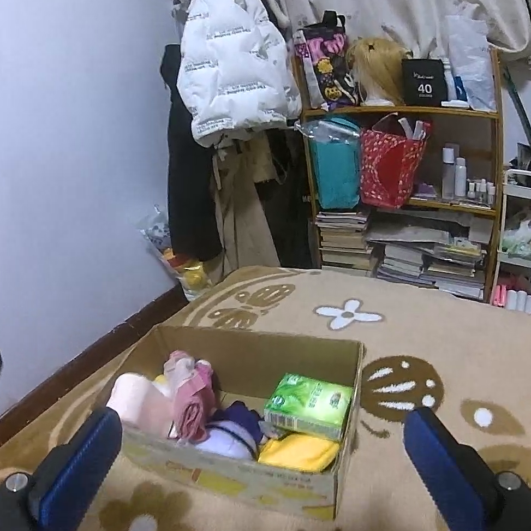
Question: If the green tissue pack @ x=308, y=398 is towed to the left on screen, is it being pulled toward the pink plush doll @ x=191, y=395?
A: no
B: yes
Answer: B

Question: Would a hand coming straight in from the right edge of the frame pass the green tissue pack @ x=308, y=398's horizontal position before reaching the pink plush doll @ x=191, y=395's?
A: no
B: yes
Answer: B

